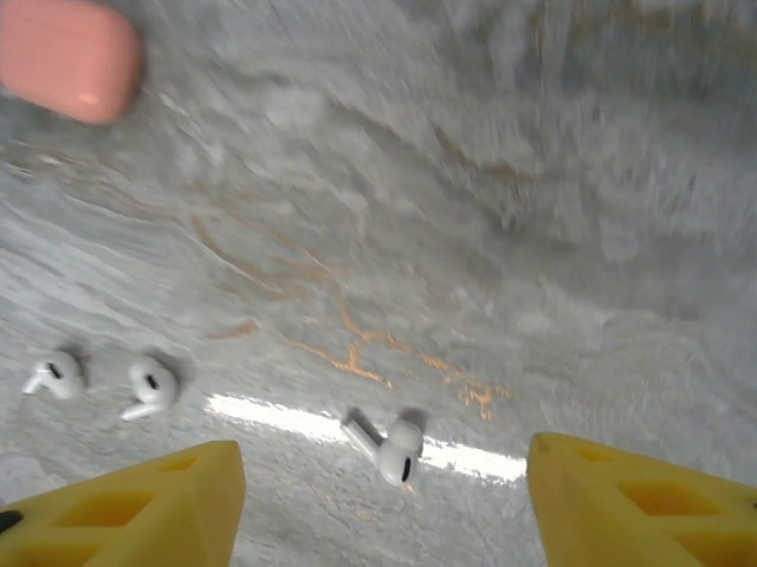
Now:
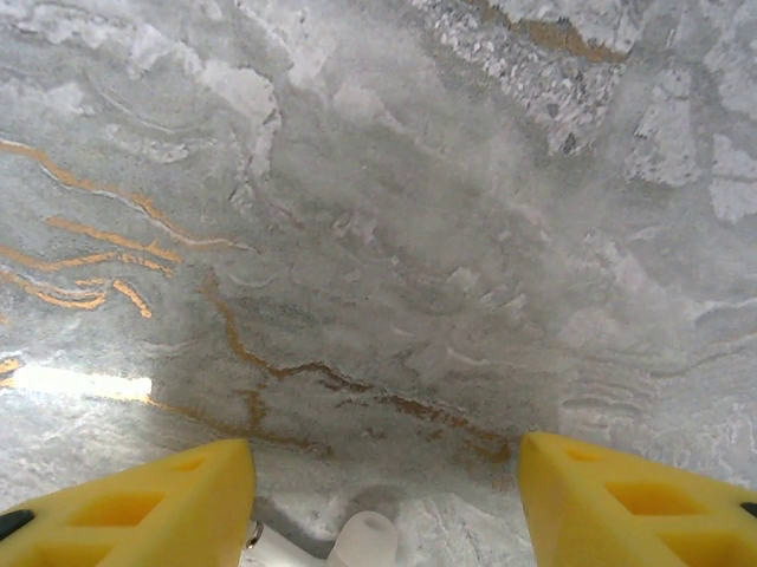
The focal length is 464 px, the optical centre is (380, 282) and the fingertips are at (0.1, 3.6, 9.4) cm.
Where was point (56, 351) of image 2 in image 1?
[268, 318]
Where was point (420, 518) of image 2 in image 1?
[438, 431]
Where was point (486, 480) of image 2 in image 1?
[477, 412]
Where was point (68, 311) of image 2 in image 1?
[275, 300]
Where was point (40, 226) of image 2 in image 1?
[267, 259]
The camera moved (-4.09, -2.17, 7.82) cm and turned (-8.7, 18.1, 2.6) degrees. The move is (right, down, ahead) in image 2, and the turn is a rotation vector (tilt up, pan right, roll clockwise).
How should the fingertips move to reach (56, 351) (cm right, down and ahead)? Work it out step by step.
Match in image 1: (268, 318)
Lens distortion: small
Without the rotation = (268, 318) rotated by (8.7, -18.1, -2.6) degrees = (94, 256)
Disparity in y = 256 - 351 = -95 px
Pixels from centre = 256 - 282 = -26 px
Depth = (focal length × move down - pixels from centre × move ahead) / disparity = (464 × (-2.17) - (-26) × 7.82) / (-95) = (-1006.88 - (-203.32)) / (-95) = -803.56 / (-95) = 8.5 cm
Right of the camera = (x - centre x) × depth / focal length = (56 - 380) × 8.5 / 464 = -5.9 cm
Down from the camera = (y - centre y) × depth / focal length = (351 - 282) × 8.5 / 464 = 1.3 cm
Offset = (right, down, depth) - fingertips = (-5.9, 1.3, 8.5) - (0.1, 3.6, 9.4) = (-6.0, -2.3, -0.9) cm
Would the fingertips close on that exact spot? no
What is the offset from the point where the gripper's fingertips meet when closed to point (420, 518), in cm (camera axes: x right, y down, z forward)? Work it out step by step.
Match in image 1: (438, 431)
Lens distortion: small
Without the rotation = (438, 431) rotated by (8.7, -18.1, -2.6) degrees = (295, 357)
Disparity in y = 357 - 518 = -161 px
Pixels from centre = 357 - 282 = 75 px
Depth = (focal length × move down - pixels from centre × move ahead) / disparity = (464 × (-2.17) - 75 × 7.82) / (-161) = (-1006.88 - 586.5) / (-161) = -1593.38 / (-161) = 9.9 cm
Right of the camera = (x - centre x) × depth / focal length = (420 - 380) × 9.9 / 464 = 0.9 cm
Down from the camera = (y - centre y) × depth / focal length = (518 - 282) × 9.9 / 464 = 5.0 cm
Offset = (right, down, depth) - fingertips = (0.9, 5.0, 9.9) - (0.1, 3.6, 9.4) = (0.8, 1.4, 0.5) cm
Would the fingertips close on that exact spot? maybe
